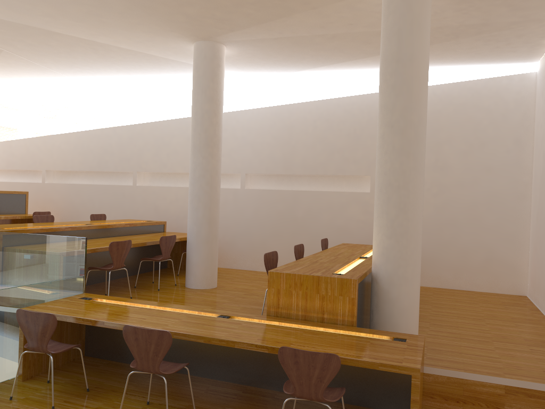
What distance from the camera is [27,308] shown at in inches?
155

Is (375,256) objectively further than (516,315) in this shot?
No

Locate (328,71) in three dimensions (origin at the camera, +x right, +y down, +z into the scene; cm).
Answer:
(86, -206, 731)

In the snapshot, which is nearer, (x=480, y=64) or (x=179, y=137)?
(x=480, y=64)

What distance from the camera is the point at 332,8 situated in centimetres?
484

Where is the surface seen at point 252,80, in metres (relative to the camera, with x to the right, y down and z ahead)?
(-0.34, -2.12, 8.08)

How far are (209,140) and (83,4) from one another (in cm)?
212

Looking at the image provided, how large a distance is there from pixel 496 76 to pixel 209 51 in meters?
4.13

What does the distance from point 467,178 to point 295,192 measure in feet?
8.59

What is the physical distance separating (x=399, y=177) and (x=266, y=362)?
193 centimetres

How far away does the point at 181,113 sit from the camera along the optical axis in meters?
8.62

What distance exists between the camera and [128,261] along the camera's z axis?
697 centimetres

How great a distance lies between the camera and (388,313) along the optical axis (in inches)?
161

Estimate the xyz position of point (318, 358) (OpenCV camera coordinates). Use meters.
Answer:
(0.27, 0.91, 2.79)

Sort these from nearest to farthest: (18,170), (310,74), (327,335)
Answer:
(327,335) < (310,74) < (18,170)

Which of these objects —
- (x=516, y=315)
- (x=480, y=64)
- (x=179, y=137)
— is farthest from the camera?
(x=179, y=137)

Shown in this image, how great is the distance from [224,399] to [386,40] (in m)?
3.31

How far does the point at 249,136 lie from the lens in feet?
26.4

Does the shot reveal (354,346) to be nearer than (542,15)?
Yes

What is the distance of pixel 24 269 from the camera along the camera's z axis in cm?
484

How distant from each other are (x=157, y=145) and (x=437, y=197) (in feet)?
16.2

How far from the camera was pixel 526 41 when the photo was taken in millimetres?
5599

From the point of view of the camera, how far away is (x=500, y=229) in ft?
22.0
